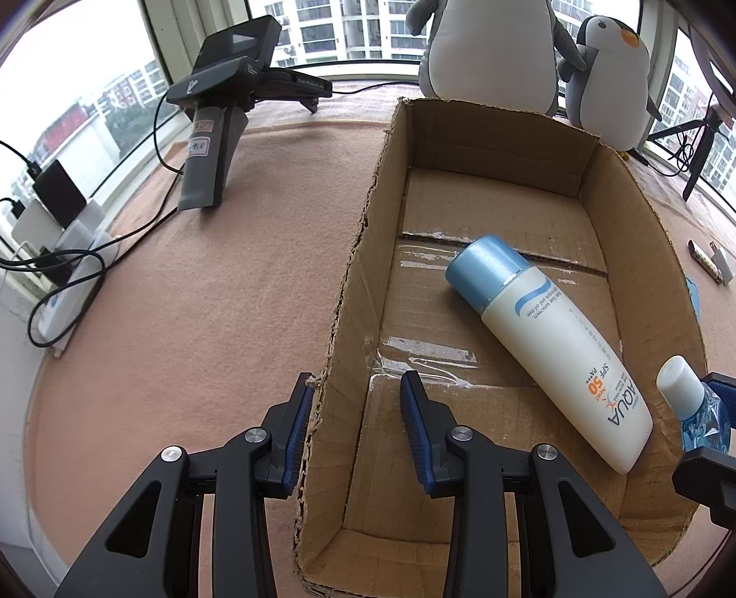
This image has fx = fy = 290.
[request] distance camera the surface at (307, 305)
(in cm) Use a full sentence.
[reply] In this image, the depth of the surface at (307, 305) is roughly 16.0 cm.
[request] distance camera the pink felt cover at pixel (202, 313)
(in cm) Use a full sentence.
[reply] In this image, the depth of the pink felt cover at pixel (202, 313) is roughly 16.3 cm.
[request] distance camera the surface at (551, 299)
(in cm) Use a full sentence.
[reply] In this image, the depth of the surface at (551, 299) is roughly 11.4 cm.
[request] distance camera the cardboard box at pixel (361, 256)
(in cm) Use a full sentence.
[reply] In this image, the depth of the cardboard box at pixel (361, 256) is roughly 10.3 cm.
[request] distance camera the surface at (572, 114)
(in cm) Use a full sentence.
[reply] In this image, the depth of the surface at (572, 114) is roughly 26.4 cm.
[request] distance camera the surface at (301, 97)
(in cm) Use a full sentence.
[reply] In this image, the depth of the surface at (301, 97) is roughly 24.4 cm.
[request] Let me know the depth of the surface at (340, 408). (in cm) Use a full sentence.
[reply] The estimated depth of the surface at (340, 408) from the camera is 8.8 cm.
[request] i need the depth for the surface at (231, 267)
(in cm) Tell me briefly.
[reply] The scene depth at the surface at (231, 267) is 17.9 cm.
